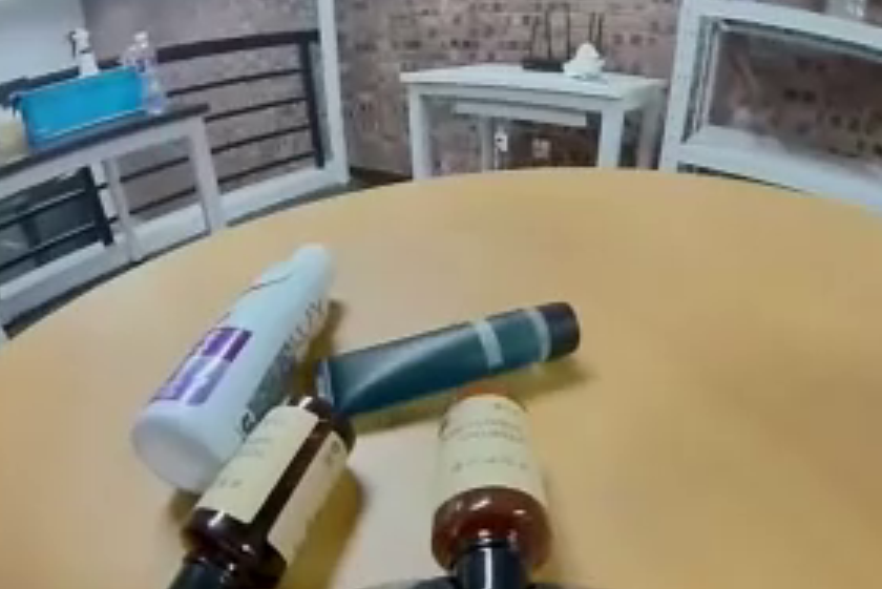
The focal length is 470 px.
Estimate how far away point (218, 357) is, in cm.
14.9
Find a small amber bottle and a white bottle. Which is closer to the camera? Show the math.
Small amber bottle: at (489, 527), depth ≈ 11.2 cm
White bottle: at (244, 360), depth ≈ 15.4 cm
Compare the depths: 11.2 < 15.4
Closer to the camera: small amber bottle
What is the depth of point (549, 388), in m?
0.199
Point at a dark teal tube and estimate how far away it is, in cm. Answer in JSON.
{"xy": [426, 363], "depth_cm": 18.4}
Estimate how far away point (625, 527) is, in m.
0.144
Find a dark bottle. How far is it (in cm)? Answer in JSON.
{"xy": [244, 533], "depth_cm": 10.8}
